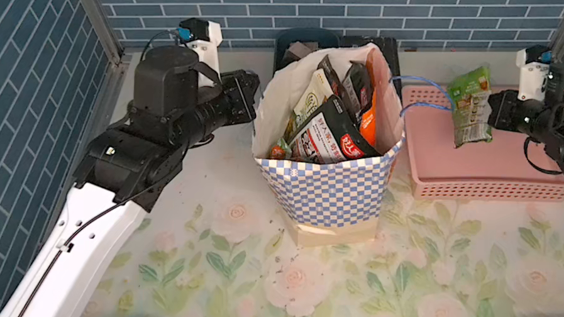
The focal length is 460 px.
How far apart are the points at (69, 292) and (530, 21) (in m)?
1.167
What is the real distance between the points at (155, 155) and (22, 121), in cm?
57.7
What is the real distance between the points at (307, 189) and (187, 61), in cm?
33.4
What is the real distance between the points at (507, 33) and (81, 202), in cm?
112.4
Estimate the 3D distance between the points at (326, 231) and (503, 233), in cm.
36.7
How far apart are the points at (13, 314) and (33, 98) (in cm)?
62.9
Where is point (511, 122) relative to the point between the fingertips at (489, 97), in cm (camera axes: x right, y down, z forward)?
-0.1, 4.1, -10.2
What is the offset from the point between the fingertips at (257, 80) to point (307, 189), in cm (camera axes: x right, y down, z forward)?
7.5, 17.4, 5.0
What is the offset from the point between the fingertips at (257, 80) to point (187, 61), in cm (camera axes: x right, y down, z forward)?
-5.0, -1.5, -19.5
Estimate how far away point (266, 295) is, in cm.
84.2
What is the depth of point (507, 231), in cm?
92.2
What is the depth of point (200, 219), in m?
0.936
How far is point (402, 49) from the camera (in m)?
1.277
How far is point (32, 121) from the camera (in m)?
0.921
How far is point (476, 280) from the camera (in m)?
0.863
